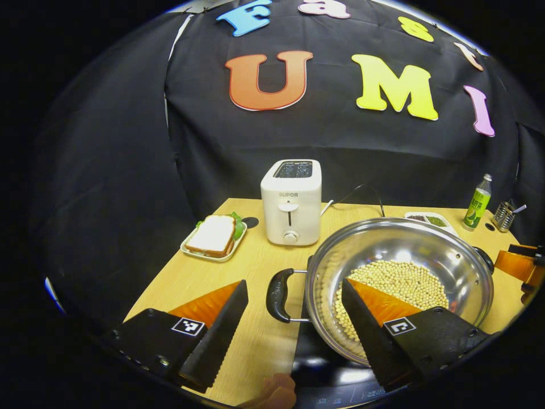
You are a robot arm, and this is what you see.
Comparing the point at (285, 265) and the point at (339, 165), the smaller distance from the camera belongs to the point at (285, 265).
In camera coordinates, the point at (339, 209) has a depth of 522 mm.
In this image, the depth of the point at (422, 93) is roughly 368 mm.
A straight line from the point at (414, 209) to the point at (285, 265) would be 476 mm long.
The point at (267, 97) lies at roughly 514 mm from the camera.
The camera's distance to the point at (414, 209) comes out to 466 mm.
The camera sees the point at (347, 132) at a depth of 535 mm.
